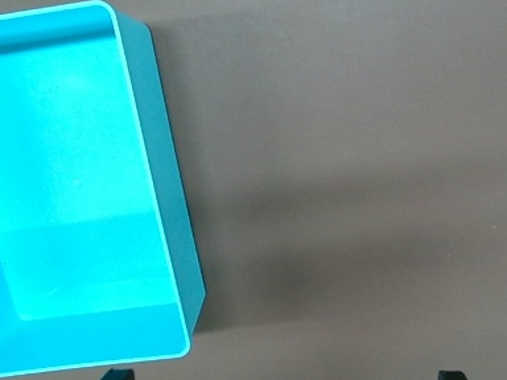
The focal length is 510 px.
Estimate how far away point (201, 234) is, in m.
0.550
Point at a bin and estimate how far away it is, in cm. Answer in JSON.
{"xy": [165, 210], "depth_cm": 46.0}
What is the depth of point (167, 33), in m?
0.501
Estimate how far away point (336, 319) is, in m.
0.571
